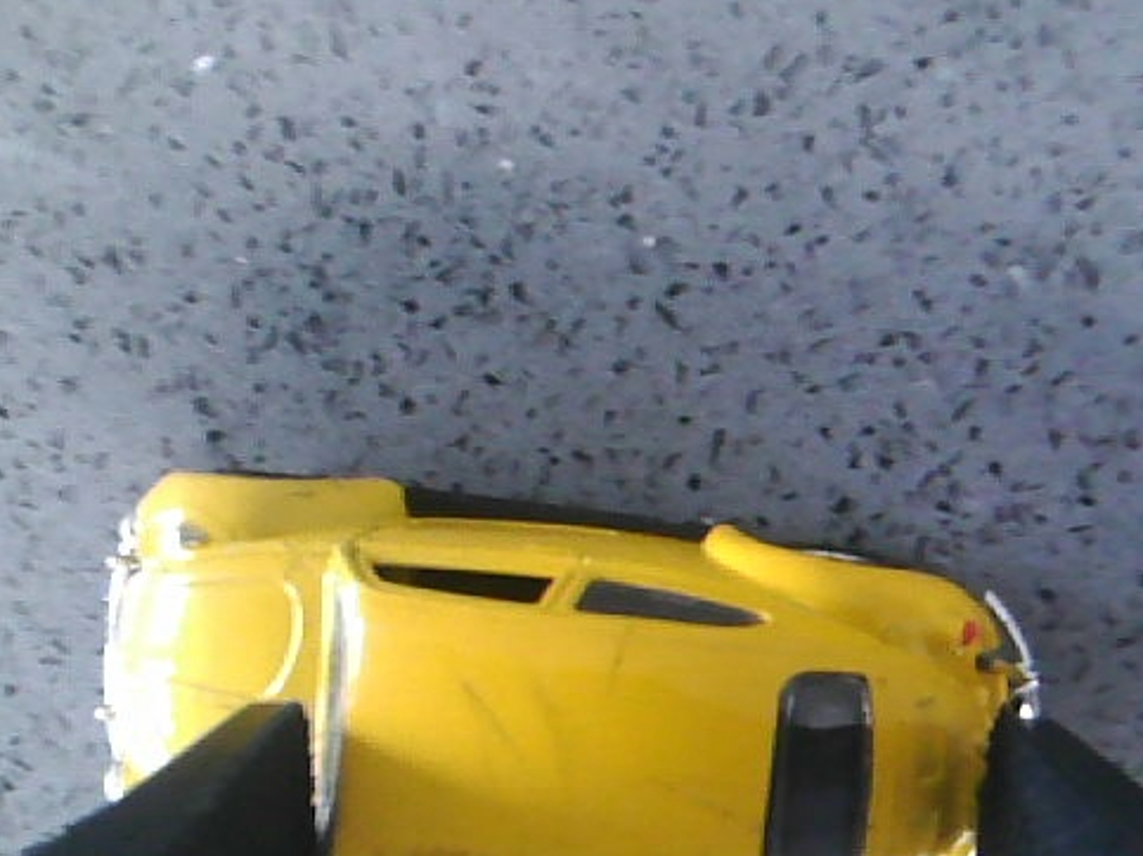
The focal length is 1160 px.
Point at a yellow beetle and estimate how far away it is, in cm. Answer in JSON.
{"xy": [606, 741], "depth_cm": 11.0}
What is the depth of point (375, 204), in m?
0.151
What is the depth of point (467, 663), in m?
0.112
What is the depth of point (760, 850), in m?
0.112
